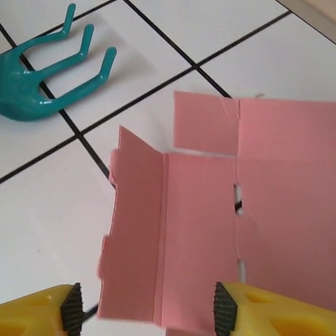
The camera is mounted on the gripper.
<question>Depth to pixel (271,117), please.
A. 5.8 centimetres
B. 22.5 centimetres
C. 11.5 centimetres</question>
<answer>B.</answer>
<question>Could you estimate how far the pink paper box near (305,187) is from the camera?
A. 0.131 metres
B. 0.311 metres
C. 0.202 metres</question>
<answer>C.</answer>
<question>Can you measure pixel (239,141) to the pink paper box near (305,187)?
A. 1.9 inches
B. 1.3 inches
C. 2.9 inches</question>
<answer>A.</answer>
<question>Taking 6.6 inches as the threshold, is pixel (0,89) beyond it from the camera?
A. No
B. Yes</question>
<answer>B.</answer>
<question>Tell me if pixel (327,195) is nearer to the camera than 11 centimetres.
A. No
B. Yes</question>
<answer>A.</answer>
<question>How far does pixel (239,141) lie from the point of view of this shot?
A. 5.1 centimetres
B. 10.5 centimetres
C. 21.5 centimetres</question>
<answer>C.</answer>
